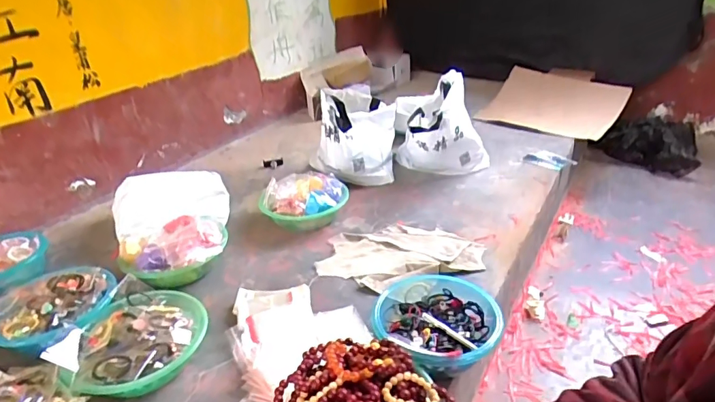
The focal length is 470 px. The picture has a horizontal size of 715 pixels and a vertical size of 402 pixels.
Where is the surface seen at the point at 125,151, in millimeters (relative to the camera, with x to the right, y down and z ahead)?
(-760, -162, 1535)

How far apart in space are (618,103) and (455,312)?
1429 mm

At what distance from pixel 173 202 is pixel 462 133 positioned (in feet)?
2.93

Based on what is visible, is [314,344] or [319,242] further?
[319,242]

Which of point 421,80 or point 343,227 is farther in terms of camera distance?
point 421,80

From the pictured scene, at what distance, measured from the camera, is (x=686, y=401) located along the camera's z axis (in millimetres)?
235

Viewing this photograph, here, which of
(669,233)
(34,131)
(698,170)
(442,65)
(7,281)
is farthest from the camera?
(442,65)

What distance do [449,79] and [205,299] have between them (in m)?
1.05

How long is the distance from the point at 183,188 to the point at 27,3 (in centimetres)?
61.9

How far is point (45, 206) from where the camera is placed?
1.32m

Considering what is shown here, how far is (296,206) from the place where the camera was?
1218 millimetres

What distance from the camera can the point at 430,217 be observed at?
1267 mm

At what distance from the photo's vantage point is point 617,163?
6.312ft

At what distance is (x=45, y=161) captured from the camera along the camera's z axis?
130.7 centimetres

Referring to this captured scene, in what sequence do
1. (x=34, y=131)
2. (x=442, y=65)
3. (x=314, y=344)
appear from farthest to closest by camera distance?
(x=442, y=65) > (x=34, y=131) > (x=314, y=344)

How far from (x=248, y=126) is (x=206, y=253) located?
1.05 m

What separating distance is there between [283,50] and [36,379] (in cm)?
178.6

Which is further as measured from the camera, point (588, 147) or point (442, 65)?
point (442, 65)

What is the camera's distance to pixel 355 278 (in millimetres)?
1054

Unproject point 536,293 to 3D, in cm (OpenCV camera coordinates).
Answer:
(47.9, 24.7, 125.6)

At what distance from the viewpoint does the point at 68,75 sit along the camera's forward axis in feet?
4.45

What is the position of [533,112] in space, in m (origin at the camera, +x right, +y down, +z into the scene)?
(0.724, -0.365, 1.926)

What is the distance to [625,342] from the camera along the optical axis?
109.0 centimetres
